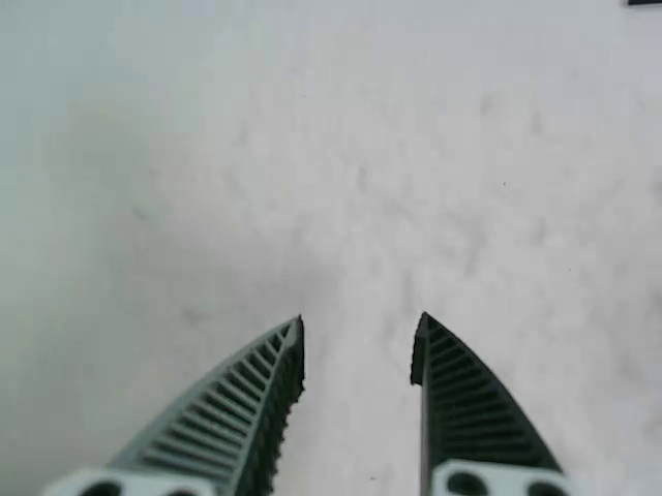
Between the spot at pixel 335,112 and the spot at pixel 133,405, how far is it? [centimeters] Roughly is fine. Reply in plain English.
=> That's roughly 13 cm.
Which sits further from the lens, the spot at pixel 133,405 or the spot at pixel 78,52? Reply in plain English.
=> My answer is the spot at pixel 78,52.
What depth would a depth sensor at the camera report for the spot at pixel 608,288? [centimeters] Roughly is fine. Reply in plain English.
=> The camera is 17 cm from the spot at pixel 608,288.
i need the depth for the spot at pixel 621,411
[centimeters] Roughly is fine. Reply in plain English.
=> 16 cm from the camera.
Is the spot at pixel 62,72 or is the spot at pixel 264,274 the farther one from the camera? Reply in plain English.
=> The more distant is the spot at pixel 62,72.
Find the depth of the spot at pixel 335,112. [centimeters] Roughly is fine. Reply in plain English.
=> The camera is 19 cm from the spot at pixel 335,112.
